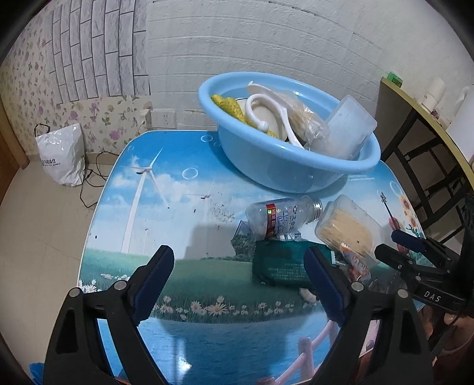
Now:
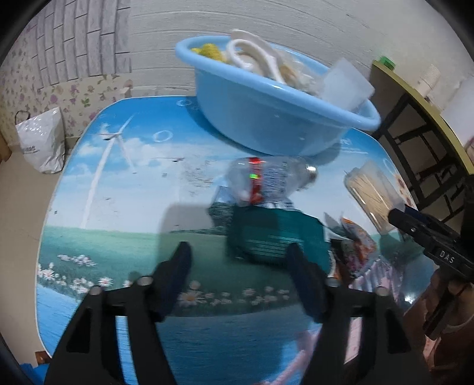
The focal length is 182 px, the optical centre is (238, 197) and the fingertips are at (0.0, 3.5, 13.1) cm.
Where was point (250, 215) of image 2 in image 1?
[270, 248]
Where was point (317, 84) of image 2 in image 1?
[324, 129]
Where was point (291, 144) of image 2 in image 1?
[301, 184]
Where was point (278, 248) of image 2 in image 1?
[293, 273]
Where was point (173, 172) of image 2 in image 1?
[202, 208]
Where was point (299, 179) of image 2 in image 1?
[306, 216]
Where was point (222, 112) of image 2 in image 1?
[242, 157]
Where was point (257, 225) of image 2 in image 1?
[275, 256]
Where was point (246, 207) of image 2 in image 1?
[264, 241]
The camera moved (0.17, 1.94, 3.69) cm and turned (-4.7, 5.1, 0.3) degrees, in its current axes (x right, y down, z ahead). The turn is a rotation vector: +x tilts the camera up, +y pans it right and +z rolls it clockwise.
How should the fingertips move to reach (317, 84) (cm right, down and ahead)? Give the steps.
Match in image 1: (324, 129)
Lens distortion: too large to triangulate
Depth ≈ 13.6 cm
Right of the camera ≈ 7.5 cm
Down from the camera ≈ -10.8 cm
Offset = (right, down, depth) - fingertips = (7.5, -10.8, 13.6) - (0.0, 3.5, 13.1) = (7.5, -14.3, 0.5) cm
Would the fingertips close on that exact spot? no
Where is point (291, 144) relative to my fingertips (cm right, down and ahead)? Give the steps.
Match in image 1: (301, 184)
Lens distortion: too large to triangulate
Depth ≈ 16.4 cm
Right of the camera ≈ 5.2 cm
Down from the camera ≈ -5.1 cm
Offset = (right, down, depth) - fingertips = (5.2, -5.1, 16.4) - (0.0, 3.5, 13.1) = (5.2, -8.6, 3.3) cm
Would the fingertips close on that exact spot? no
